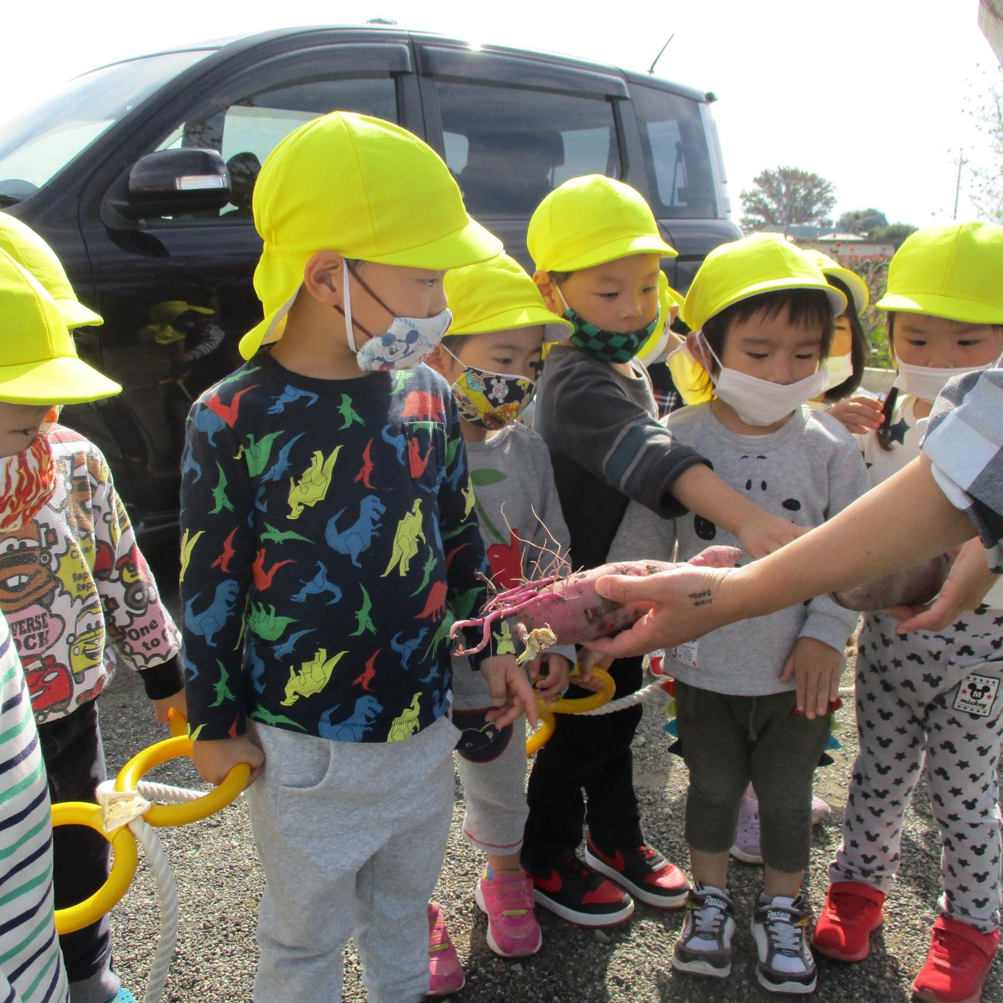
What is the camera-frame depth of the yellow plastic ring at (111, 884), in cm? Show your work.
Opposite edges: (77, 802), (81, 929)
Actual size across the view ~ 18.8 cm
Apparent size = sqrt((81 - 77)**2 + (929 - 802)**2) = 127 px
Focal length ~ 880 px
Distance from the camera = focal length * actual size / apparent size = 880 * 18.8 / 127 = 130.3 cm
